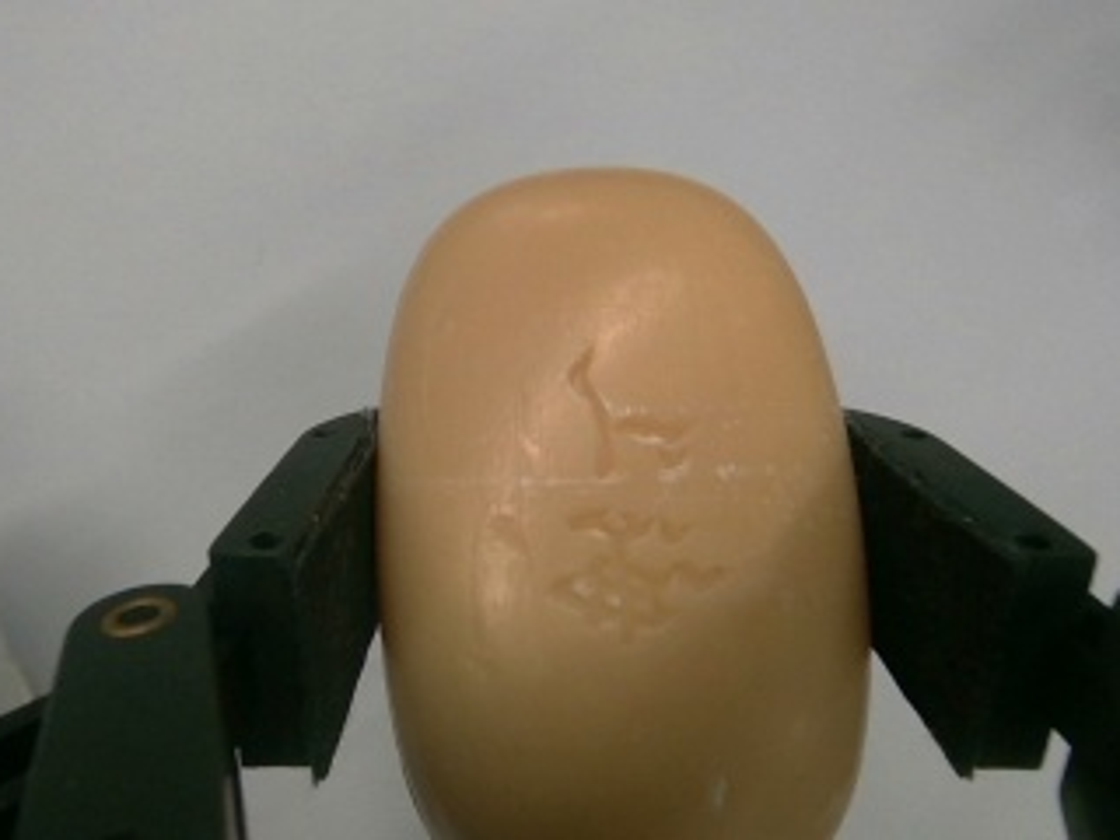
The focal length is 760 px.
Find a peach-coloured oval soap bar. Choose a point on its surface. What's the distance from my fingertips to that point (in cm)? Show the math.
Where the fingertips would meet: at (593, 470), depth ≈ 11.4 cm
Peach-coloured oval soap bar: at (624, 603), depth ≈ 7.4 cm
Ahead = object depth − fingertip depth = 7.4 − 11.4 = -4.0 cm
Right of the fingertips ≈ 0.0 cm
Down from the fingertips ≈ 1.0 cm
Total distance = √(ahead² + right² + down²) = √((-4.0)² + 0.0² + 1.0²) = 4.1 cm
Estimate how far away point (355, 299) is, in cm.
21.6
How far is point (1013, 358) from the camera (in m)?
0.208
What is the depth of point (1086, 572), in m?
0.066
